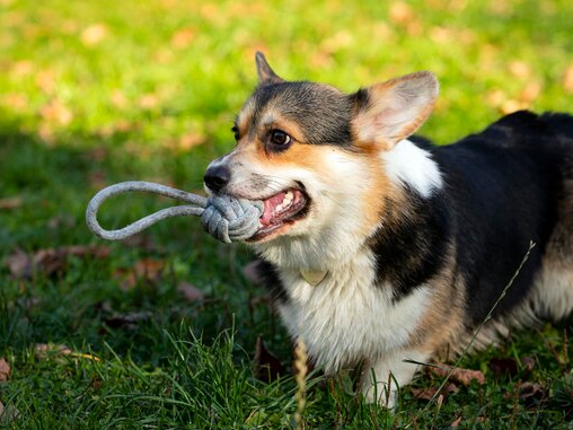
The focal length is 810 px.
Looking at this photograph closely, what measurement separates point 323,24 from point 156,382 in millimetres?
6356

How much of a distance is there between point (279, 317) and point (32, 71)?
5910mm

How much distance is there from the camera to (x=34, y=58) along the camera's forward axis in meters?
8.87

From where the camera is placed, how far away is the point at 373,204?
2949 mm

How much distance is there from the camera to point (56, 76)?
8.06 m

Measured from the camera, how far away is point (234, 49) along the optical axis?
318 inches

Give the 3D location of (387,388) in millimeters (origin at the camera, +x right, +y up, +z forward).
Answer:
(351, -605, 2826)

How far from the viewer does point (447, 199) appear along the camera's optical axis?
3.16 meters

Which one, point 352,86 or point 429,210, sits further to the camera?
point 352,86

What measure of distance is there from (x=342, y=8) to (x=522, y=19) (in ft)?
6.64

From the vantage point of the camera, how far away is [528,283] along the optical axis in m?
3.61

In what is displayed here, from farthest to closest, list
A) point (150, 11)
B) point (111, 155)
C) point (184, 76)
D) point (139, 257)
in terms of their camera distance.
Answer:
point (150, 11)
point (184, 76)
point (111, 155)
point (139, 257)

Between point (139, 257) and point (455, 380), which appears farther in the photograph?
point (139, 257)

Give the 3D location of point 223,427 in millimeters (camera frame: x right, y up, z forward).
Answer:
(-206, -699, 2668)

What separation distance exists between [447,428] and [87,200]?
11.1ft

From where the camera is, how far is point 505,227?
341 cm

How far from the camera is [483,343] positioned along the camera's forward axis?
3.51 metres

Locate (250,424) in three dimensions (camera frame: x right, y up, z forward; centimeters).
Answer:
(-12, -70, 271)

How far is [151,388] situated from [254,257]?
1.72 meters

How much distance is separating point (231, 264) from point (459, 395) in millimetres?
1619

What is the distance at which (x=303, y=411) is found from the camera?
2.87 meters

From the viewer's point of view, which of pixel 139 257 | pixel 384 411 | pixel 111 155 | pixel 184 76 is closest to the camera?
pixel 384 411
